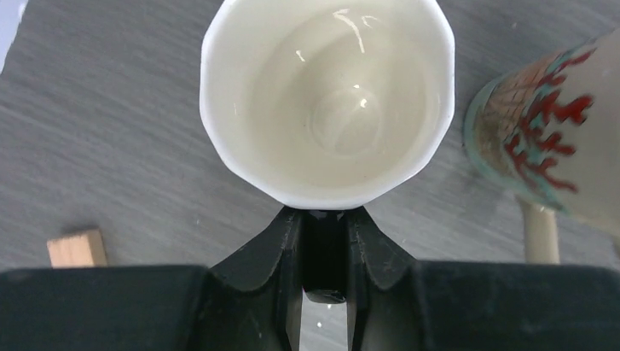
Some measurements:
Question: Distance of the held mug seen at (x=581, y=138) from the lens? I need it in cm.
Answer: 12 cm

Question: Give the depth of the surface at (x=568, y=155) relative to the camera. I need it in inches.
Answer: 5 in

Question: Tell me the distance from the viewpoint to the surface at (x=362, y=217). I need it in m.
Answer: 0.13 m

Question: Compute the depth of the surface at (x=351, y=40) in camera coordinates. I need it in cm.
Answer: 13 cm

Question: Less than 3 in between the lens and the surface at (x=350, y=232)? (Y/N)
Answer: N

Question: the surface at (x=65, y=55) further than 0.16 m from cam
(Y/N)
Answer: Y

